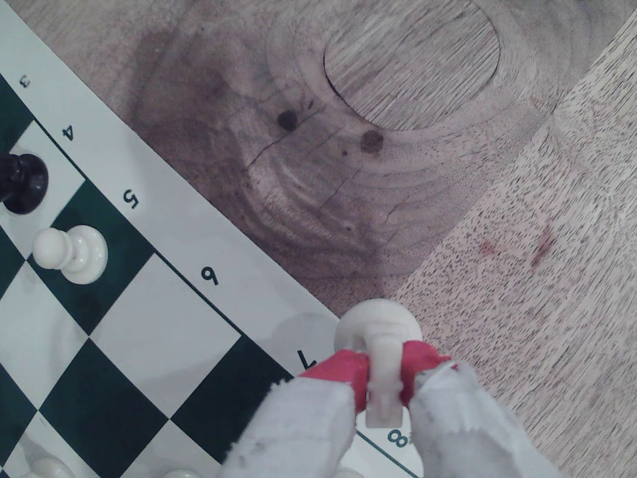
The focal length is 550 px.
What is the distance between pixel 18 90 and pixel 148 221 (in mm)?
86

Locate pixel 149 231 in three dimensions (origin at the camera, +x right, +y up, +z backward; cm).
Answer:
(-5.3, 0.2, -16.4)

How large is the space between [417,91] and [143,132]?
9.1 cm

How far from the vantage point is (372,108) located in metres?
0.168

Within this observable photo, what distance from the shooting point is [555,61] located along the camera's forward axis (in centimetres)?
17.1

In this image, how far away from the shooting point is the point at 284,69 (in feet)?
0.563

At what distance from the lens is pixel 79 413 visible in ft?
0.510

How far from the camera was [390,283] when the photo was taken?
0.160 metres

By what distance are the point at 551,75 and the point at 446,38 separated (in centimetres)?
4.0

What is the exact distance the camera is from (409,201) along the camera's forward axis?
0.537 feet

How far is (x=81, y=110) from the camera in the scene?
0.171 metres

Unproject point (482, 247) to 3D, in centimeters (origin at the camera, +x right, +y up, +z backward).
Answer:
(5.0, -0.3, -16.1)

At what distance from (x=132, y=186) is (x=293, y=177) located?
53 millimetres

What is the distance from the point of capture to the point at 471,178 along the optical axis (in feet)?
0.540

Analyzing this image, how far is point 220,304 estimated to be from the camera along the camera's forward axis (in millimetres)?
160

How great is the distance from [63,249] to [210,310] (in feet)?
0.161

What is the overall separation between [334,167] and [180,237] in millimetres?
52

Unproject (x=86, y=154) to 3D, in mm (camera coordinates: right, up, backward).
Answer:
(-80, 29, -169)
